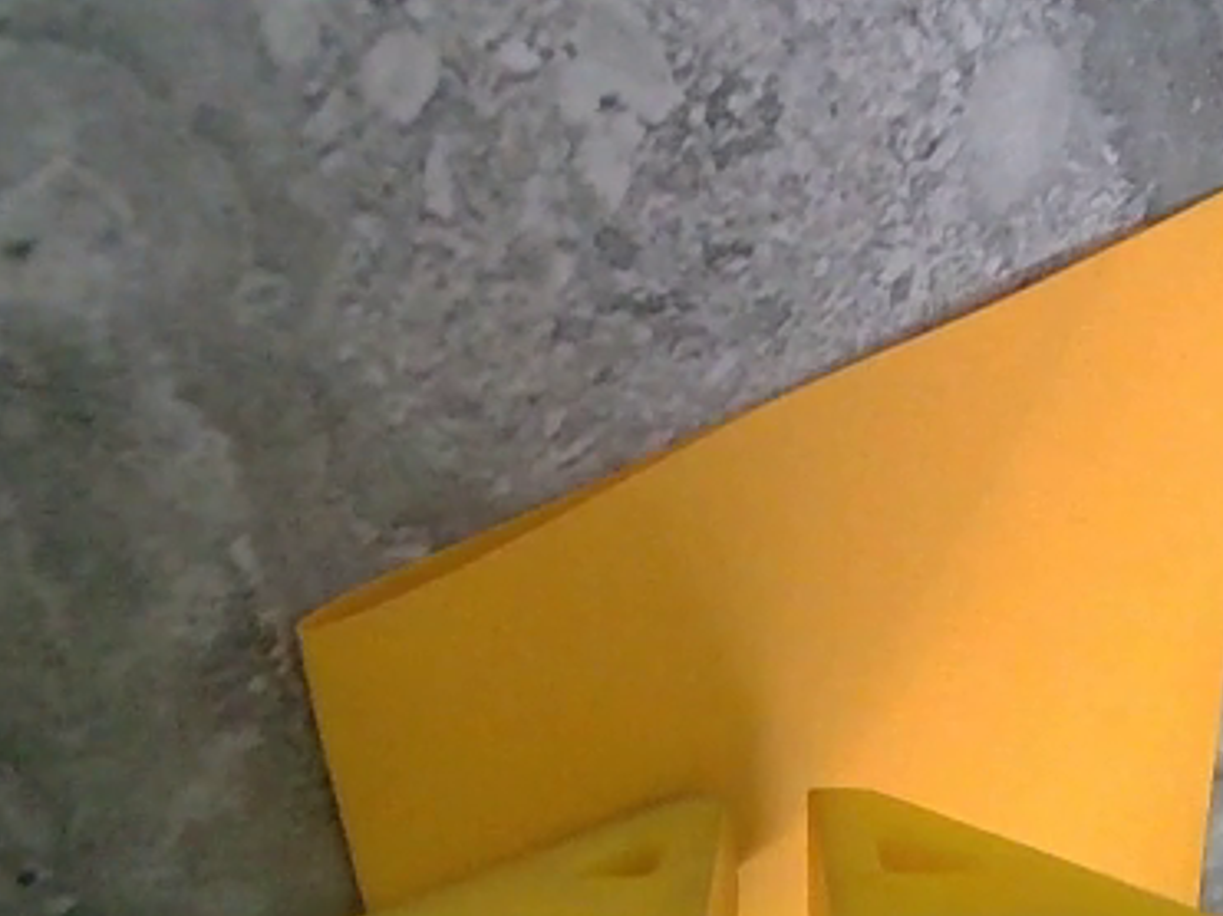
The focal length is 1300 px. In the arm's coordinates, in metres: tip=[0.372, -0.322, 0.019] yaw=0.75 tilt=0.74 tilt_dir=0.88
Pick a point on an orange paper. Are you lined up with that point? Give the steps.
Orange paper: pixel (934, 578)
Going straight down, the gripper lands at: (736, 842)
Error right in the image ≈ 0.019 m
Error up in the image ≈ 0.015 m
Image right, in the arm's axes = (cos(yaw), sin(yaw)) = (cos(0.75), sin(0.75)) = (0.732, 0.682)
Image up, in the arm's axes = (-sin(yaw), cos(yaw)) = (-0.682, 0.732)
Move = error right × image right + error up × image up = 0.019 × (0.732, 0.682) + 0.015 × (-0.682, 0.732) = (0.004, 0.024) m
Goal = tip + move = (0.372, -0.322) + (0.004, 0.024) = (0.376, -0.298) m
Length of the move = √(0.004² + 0.024²) = 0.024 m
Lined up (within 0.02 m)? 0.024 ≥ 0.02, so no
